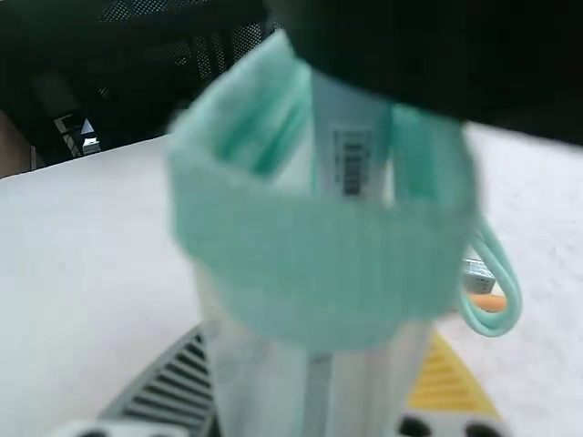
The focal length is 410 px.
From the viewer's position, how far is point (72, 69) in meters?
0.53

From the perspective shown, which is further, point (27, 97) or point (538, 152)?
point (27, 97)

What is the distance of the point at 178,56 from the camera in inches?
21.74

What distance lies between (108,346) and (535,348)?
27.8 centimetres

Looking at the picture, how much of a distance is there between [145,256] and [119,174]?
0.13 metres

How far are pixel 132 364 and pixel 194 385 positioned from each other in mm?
179

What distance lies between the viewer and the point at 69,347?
28.8 centimetres

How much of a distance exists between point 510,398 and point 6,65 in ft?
4.72

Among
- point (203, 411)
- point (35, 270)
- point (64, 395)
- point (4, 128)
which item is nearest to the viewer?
point (203, 411)

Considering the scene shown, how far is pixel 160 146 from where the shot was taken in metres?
0.46

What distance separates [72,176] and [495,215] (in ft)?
1.34

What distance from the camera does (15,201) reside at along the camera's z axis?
16.11 inches

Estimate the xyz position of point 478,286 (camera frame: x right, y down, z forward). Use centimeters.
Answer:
(12.8, 4.7, 28.2)

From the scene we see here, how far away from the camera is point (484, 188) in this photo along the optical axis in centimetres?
36.3

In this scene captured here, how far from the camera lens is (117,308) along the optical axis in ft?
1.01

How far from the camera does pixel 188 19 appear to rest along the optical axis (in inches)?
20.28

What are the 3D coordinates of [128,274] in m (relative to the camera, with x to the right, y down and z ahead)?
(-0.130, 0.046, 0.332)

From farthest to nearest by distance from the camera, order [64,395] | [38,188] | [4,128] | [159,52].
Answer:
[4,128] > [159,52] > [38,188] > [64,395]

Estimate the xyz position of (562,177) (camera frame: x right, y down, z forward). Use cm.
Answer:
(23.8, -3.5, 36.2)

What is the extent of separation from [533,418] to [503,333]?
0.165ft

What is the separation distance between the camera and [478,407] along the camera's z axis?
113mm

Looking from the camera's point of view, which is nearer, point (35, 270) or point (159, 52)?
point (35, 270)
